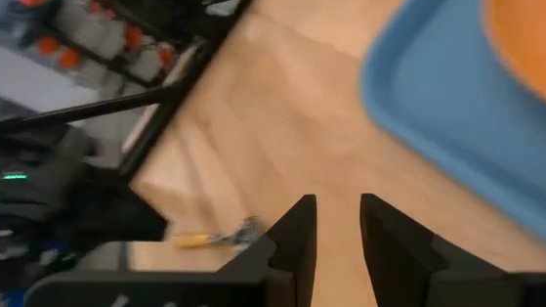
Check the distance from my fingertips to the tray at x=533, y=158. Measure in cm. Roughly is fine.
The fingertips are 13 centimetres from the tray at x=533, y=158.

